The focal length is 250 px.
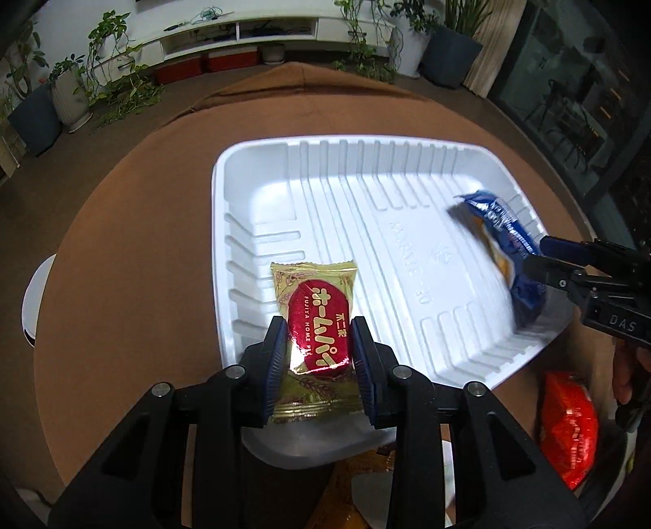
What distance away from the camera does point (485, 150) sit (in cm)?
22.8

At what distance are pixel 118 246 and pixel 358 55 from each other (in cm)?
193.4

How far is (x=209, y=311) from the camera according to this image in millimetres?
191

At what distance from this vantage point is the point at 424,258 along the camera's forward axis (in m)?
0.21

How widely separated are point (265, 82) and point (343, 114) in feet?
0.43

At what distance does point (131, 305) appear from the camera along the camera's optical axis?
0.18m

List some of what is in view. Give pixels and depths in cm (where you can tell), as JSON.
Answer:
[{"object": "white tray", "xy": [261, 163], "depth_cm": 21.3}, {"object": "gold pack", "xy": [315, 342], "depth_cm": 11.5}, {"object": "red pack", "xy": [567, 427]}]

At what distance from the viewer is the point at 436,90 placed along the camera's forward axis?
1562mm

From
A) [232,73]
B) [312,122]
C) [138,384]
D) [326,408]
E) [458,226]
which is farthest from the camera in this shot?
[232,73]

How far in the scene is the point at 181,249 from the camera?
0.701ft

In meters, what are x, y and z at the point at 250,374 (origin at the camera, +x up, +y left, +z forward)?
(-0.040, 0.023, 0.078)

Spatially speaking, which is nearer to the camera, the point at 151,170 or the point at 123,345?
the point at 123,345

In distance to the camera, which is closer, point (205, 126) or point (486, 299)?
point (486, 299)

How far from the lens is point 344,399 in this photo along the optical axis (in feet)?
0.35

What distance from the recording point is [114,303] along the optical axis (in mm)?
181

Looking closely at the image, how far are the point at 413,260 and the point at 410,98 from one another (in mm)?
357

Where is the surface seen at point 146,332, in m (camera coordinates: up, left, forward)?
(-0.063, 0.150, 0.175)

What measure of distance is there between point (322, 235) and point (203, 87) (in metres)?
1.69
